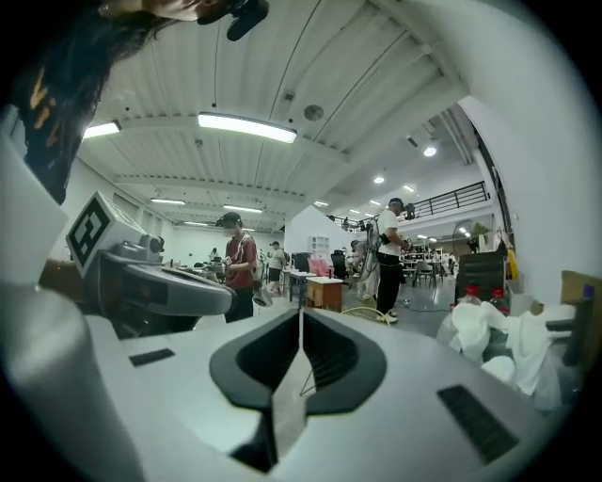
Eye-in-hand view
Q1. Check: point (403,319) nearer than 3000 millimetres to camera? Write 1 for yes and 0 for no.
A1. 1

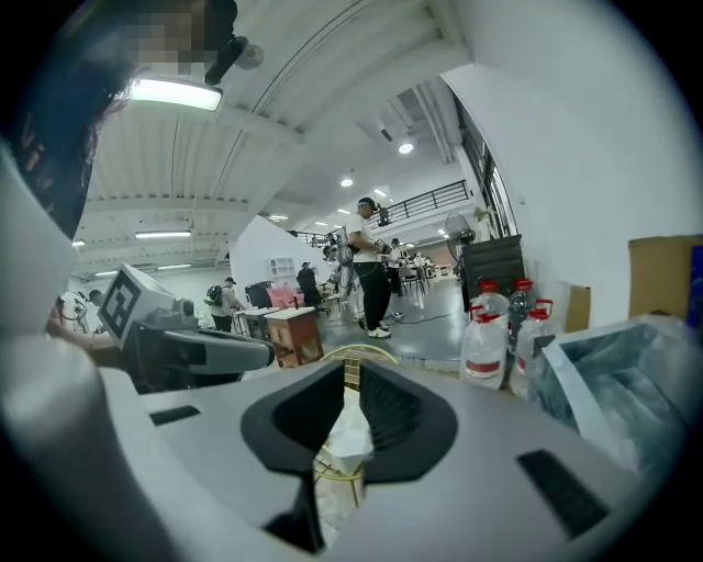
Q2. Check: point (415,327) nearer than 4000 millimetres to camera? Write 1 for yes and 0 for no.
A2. 1

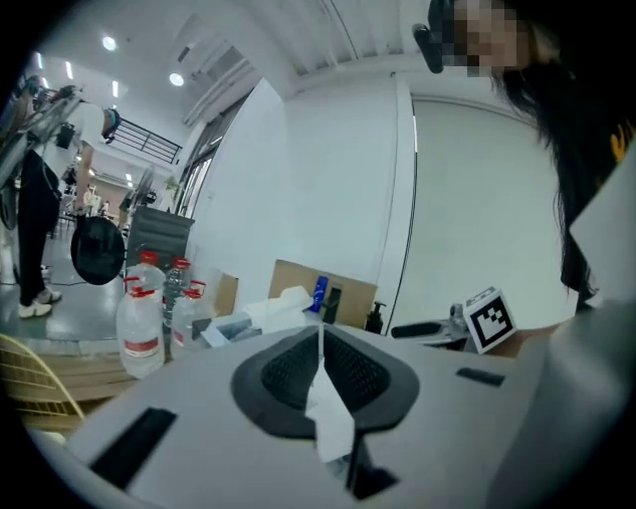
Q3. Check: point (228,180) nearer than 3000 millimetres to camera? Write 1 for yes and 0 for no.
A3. 1

